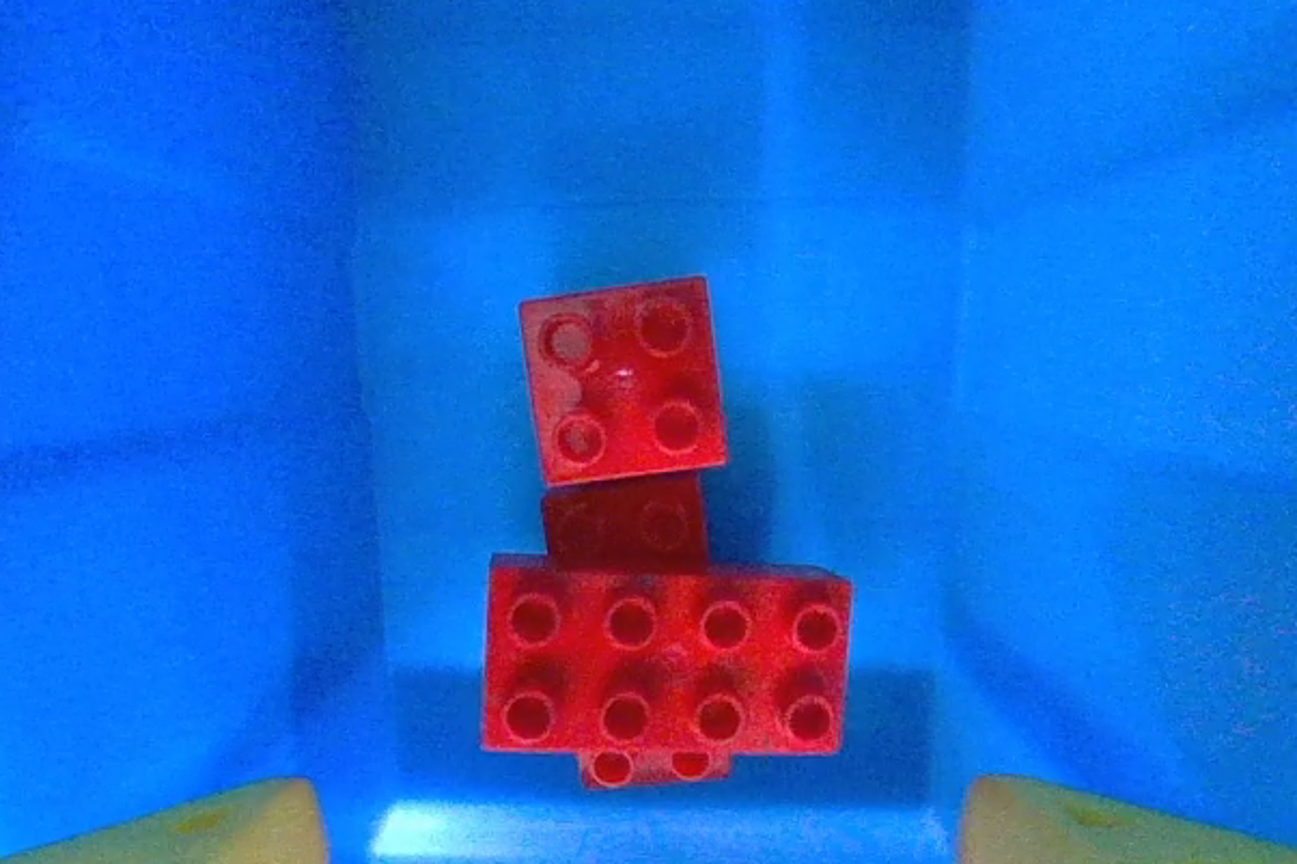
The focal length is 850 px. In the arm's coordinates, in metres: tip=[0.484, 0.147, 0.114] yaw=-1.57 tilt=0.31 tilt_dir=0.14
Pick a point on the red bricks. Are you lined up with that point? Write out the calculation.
Red bricks: pixel (666, 656)
Going straight down, the gripper lands at: (652, 661)
Offset right in the image ≈ 0.002 m
Offset up in the image ≈ 0.001 m
Image right, in the arm's axes = (cos(yaw), sin(yaw)) = (cos(-1.57), sin(-1.57)) = (0.001, -1.000)
Image up, in the arm's axes = (-sin(yaw), cos(yaw)) = (1.000, 0.001)
Move = offset right * image right + offset up * image up = 0.002 * (0.001, -1.000) + 0.001 * (1.000, 0.001) = (0.001, -0.002) m
New position = tip + move = (0.484, 0.147) + (0.001, -0.002) = (0.485, 0.145) m
Length of the move = sqrt(0.001^2 + (-0.002)^2) = 0.002 m
Lined up (within 0.02 m)? 0.002 < 0.02, so yes
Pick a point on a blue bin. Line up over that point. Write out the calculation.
Blue bin: pixel (132, 412)
Going straight down, the gripper lands at: (652, 661)
Offset right in the image ≈ -0.068 m
Offset up in the image ≈ 0.045 m
Image right, in the arm's axes = (cos(yaw), sin(yaw)) = (cos(-1.57), sin(-1.57)) = (0.001, -1.000)
Image up, in the arm's axes = (-sin(yaw), cos(yaw)) = (1.000, 0.001)
Move = offset right * image right + offset up * image up = -0.068 * (0.001, -1.000) + 0.045 * (1.000, 0.001) = (0.045, 0.068) m
New position = tip + move = (0.484, 0.147) + (0.045, 0.068) = (0.529, 0.215) m
Length of the move = sqrt(0.045^2 + 0.068^2) = 0.082 m
Lined up before moving (within 0.02 m)? 0.082 >= 0.02, so no
